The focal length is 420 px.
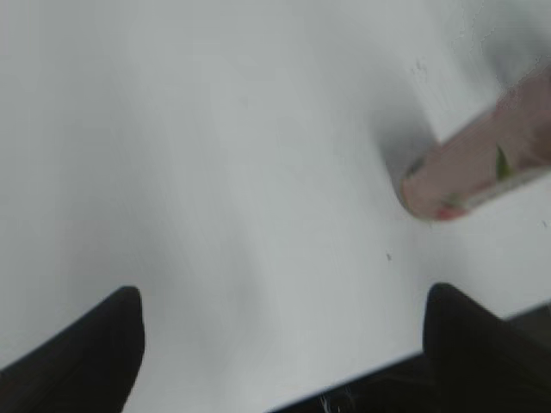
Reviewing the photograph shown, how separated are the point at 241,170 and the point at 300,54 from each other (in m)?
0.147

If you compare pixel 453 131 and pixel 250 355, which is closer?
pixel 250 355

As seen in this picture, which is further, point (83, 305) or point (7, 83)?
point (7, 83)

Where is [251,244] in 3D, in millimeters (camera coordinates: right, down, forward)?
(-20, 45, 363)

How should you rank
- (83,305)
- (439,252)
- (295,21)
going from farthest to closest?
(295,21) → (439,252) → (83,305)

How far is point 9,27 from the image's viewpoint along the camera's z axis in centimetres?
41.3

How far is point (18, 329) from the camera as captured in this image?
319mm

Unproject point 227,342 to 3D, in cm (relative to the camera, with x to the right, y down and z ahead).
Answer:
(-3.7, 11.8, 33.4)

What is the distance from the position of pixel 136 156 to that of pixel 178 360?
0.177 metres

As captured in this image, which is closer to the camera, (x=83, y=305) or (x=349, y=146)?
(x=83, y=305)

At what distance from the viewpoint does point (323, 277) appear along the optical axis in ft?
1.184

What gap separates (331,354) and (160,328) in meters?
0.136

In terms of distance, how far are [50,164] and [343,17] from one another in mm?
331

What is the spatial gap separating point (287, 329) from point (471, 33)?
382mm

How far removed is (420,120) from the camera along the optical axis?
16.86 inches

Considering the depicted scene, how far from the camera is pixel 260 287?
351 mm

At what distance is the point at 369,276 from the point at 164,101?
9.73 inches

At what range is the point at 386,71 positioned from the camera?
1.464 feet

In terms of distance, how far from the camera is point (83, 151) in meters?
0.376

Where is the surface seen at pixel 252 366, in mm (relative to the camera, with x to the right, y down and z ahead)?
(-18, 136, 330)

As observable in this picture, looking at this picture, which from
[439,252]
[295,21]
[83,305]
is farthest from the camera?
[295,21]

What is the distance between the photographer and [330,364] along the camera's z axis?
0.338 meters

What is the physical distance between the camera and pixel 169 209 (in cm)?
36.6
